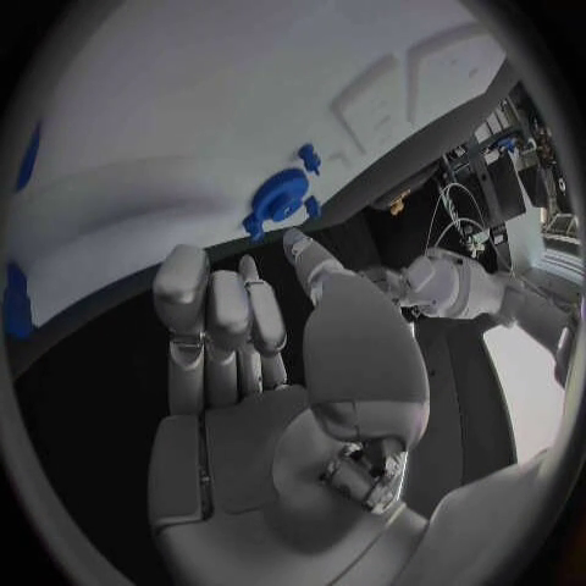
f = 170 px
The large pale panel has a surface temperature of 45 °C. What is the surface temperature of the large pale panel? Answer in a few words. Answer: 45 °C
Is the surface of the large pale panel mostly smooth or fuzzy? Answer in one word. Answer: Smooth
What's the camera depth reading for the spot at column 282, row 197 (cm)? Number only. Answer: 14.0
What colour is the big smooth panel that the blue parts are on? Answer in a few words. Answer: White or light grey
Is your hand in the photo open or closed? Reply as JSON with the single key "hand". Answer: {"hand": "open"}
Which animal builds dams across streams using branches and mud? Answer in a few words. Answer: The beaver
